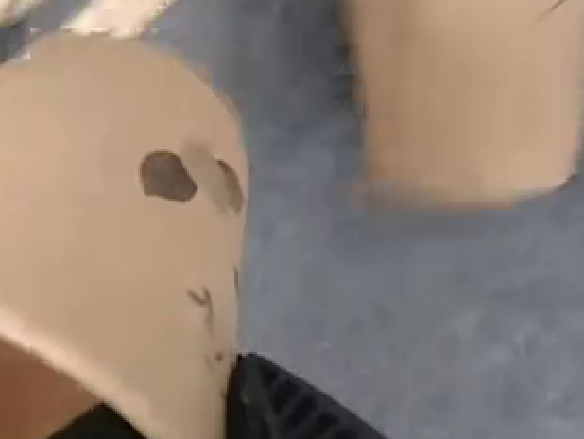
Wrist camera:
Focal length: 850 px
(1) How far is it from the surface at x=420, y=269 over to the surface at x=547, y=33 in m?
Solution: approximately 0.093 m
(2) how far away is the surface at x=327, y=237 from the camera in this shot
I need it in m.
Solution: approximately 0.262 m
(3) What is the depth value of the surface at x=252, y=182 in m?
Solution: approximately 0.257 m
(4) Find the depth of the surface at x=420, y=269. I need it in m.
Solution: approximately 0.266 m
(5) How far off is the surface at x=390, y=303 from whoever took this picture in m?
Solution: approximately 0.267 m
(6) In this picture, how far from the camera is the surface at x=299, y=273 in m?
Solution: approximately 0.263 m
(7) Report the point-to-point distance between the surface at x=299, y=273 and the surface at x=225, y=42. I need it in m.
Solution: approximately 0.073 m
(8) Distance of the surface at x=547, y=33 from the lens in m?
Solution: approximately 0.196 m
